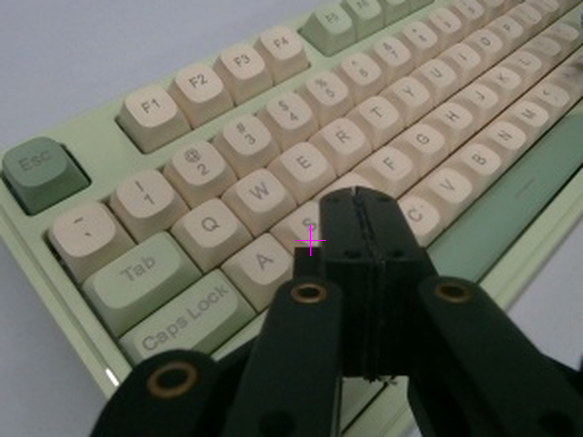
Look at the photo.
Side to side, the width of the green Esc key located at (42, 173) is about 2 centimeters.
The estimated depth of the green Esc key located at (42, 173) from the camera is 12 centimeters.
